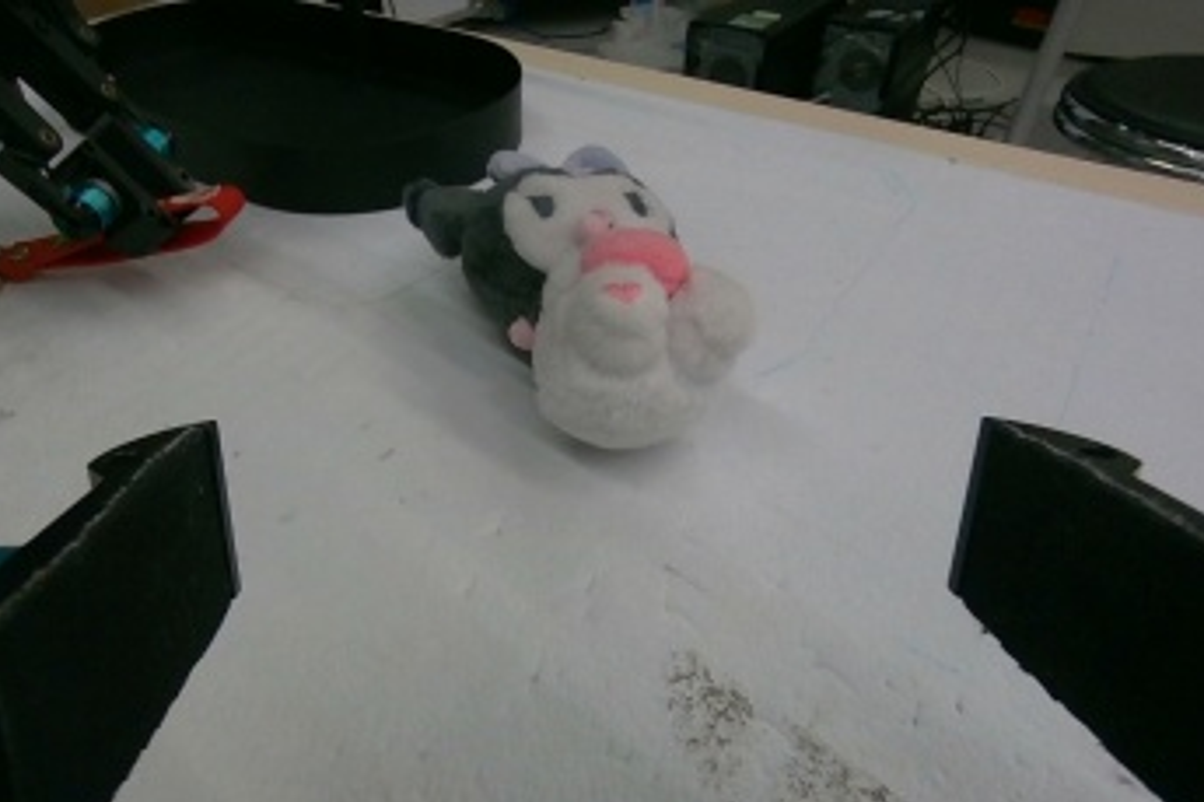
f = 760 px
(1) Quick check: the plush toy near <628, 323> wider than 10 cm? Return a boolean.
Solution: False
(2) Need the closer of the black oval tray and the plush toy near <628, 323> to the camera.
Solution: The plush toy.
